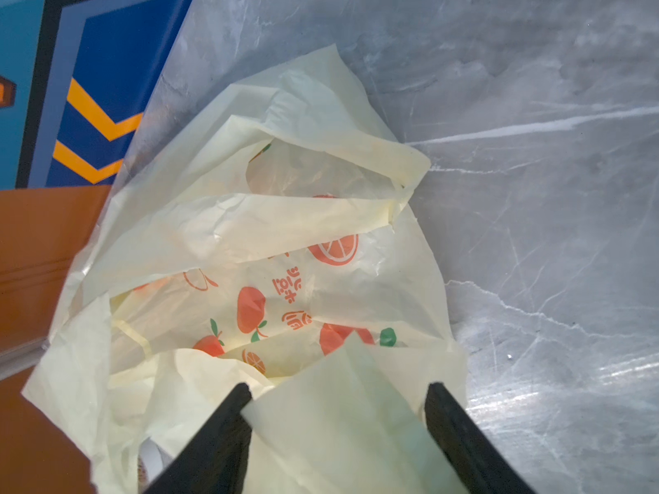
Looking at pixel <136, 59> and pixel <64, 150>, the one further back is pixel <64, 150>.
Judging by eye, pixel <422, 83> is 17.1 cm from the camera.
The distance between the lens and pixel <548, 396> is 17.7 cm.
The photo places pixel <511, 360> at a depth of 18.3 cm.
As for pixel <267, 307> and pixel <617, 74>, the farther away is pixel <267, 307>.
From pixel <511, 360> to pixel <548, 396> it is 2.9 cm.
As the crow flies, pixel <136, 59> to pixel <422, 83> is 29.8 cm.
